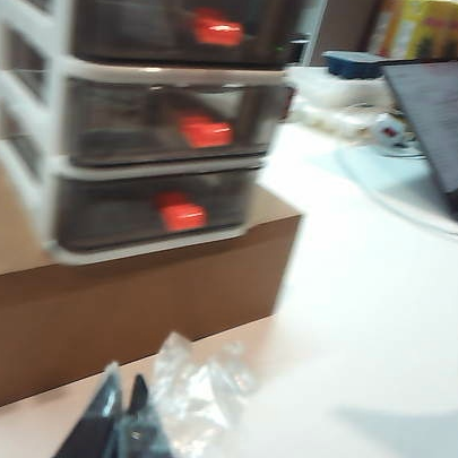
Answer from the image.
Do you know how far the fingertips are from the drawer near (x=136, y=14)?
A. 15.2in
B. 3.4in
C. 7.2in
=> C
